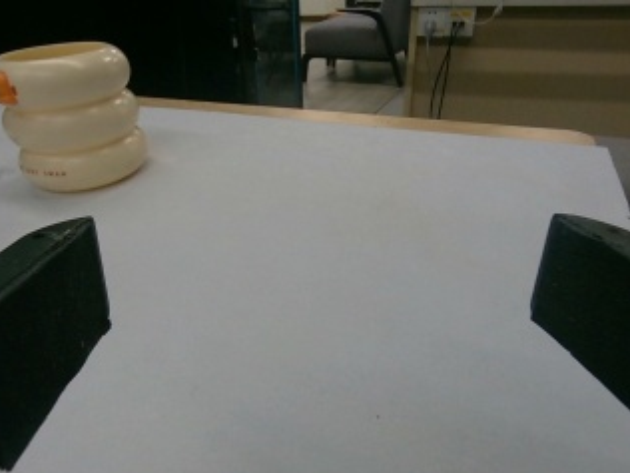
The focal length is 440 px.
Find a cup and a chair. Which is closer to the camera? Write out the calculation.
Cup: at (66, 114), depth ≈ 31.3 cm
Chair: at (355, 34), depth ≈ 316.2 cm
Compare the depths: 31.3 < 316.2
Closer to the camera: cup
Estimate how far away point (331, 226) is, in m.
0.279
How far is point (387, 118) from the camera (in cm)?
51.4
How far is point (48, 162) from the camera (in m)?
0.328
